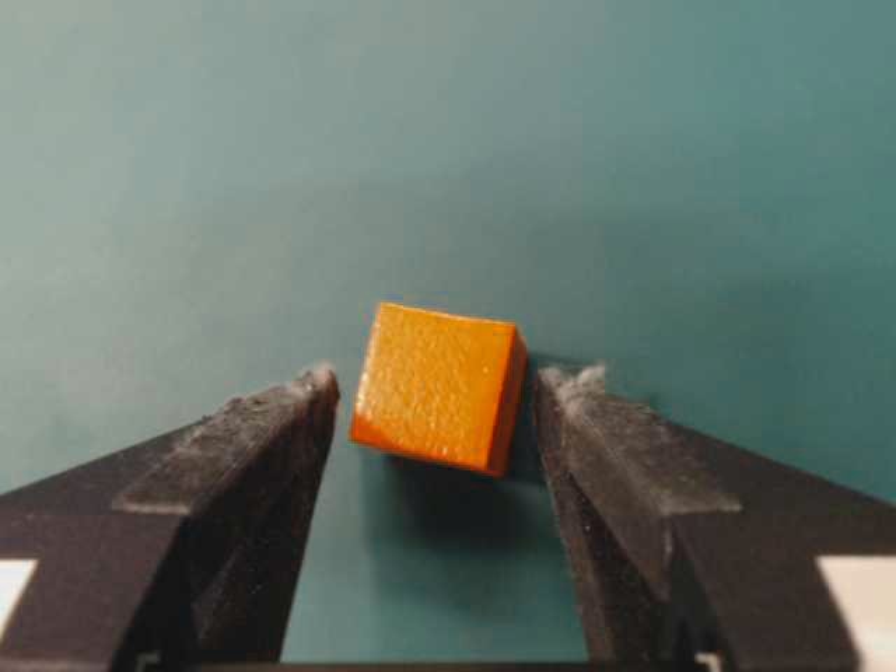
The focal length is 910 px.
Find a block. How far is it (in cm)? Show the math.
Pixel: (438, 388)
Edge pixels: (426, 461), (455, 316)
Size in pixels = sqrt((455 - 426)^2 + (461 - 316)^2) = 148 px
Real size ≈ 2.2 cm
Depth = focal length * real size / size in pixels = 910 * 2.2 / 148 = 13.5 cm
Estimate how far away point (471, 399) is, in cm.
13.5
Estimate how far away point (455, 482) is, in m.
0.161
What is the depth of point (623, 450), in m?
0.094
